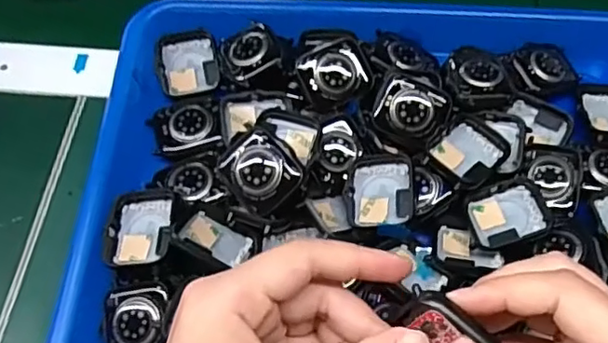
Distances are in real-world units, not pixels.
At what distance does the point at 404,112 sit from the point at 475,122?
0.041 meters

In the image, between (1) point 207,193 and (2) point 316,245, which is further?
(1) point 207,193

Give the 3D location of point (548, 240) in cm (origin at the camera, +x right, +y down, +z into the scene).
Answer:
(12.6, 3.5, 28.8)

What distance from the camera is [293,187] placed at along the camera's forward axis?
298mm

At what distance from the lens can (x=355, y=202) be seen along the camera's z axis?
0.315 m

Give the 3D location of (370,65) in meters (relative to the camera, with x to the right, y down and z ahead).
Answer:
(0.040, -0.062, 0.348)

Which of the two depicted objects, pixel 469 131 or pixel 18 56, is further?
pixel 18 56

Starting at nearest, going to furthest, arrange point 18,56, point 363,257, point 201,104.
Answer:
point 363,257
point 201,104
point 18,56

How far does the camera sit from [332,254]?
219mm

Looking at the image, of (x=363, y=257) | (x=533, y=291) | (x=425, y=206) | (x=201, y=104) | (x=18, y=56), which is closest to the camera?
(x=533, y=291)

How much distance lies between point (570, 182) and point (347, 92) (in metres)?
0.135

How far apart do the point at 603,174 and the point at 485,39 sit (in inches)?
4.55

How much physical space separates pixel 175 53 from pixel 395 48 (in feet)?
0.448

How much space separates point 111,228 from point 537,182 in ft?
0.743

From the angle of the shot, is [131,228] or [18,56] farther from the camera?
[18,56]

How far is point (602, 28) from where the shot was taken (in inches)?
14.07

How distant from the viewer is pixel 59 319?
0.289m

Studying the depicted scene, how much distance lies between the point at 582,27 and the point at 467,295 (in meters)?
0.237

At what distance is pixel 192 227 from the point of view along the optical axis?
30.7cm

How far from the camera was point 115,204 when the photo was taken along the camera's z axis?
12.55 inches

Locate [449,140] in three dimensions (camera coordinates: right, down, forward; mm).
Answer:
(81, -17, 323)

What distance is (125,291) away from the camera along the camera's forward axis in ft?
0.997

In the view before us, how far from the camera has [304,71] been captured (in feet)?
1.123
